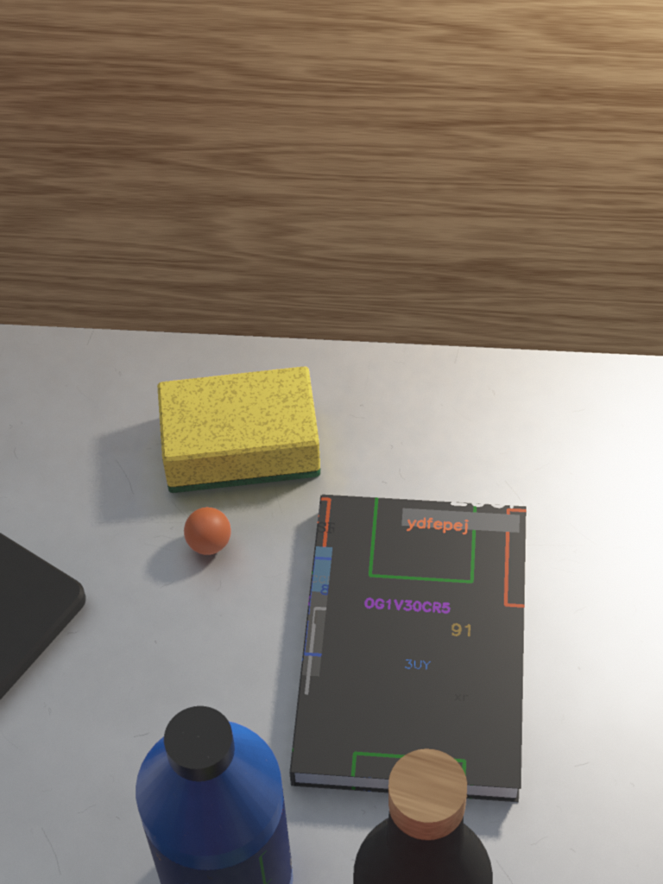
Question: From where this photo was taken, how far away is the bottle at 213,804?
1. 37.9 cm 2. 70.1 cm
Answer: 2

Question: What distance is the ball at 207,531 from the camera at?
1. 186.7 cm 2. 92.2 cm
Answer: 2

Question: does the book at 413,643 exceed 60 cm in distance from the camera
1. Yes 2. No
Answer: 1

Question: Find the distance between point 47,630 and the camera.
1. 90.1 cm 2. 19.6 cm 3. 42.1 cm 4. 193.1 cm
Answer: 1

